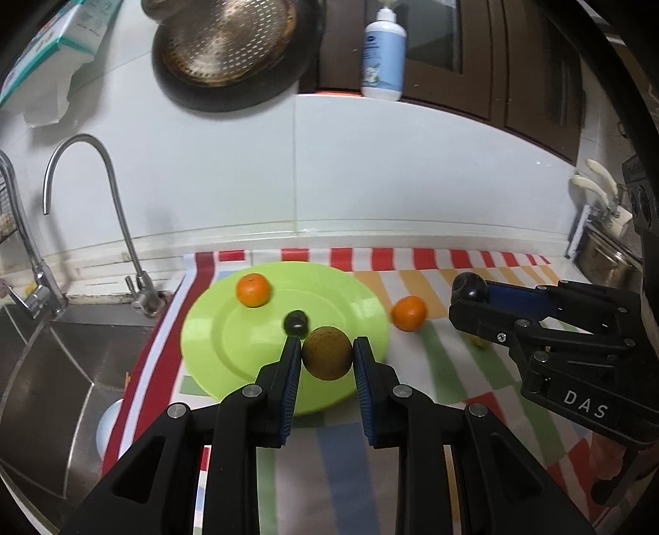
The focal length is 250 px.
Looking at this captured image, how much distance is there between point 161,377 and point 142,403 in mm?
37

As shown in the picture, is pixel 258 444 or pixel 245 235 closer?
pixel 258 444

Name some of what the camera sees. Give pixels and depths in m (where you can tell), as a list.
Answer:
- steel sink (45,362)
- brown-green round fruit (327,353): 0.112 m
- white backsplash (330,173): 0.328 m
- dark plum (296,322): 0.242 m
- lime green plate (230,329): 0.259 m

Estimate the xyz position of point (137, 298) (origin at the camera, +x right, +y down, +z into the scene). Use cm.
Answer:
(-24.5, 2.5, 26.1)

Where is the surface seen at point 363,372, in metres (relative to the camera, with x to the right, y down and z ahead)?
(0.015, 0.037, 0.095)

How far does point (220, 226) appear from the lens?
13.79 inches

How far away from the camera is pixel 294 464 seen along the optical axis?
0.152 meters

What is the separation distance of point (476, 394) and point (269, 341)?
0.714 feet

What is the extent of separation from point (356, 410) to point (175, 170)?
37.0 cm

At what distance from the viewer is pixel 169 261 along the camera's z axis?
35.0 cm

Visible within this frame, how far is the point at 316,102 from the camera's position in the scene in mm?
266

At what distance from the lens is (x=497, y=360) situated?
229 millimetres

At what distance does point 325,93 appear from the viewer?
0.890 feet

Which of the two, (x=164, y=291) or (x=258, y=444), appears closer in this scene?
(x=258, y=444)

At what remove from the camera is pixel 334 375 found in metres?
0.114

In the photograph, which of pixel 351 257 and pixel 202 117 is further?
pixel 351 257

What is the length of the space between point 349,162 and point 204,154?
0.653ft

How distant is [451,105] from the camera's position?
0.331 meters
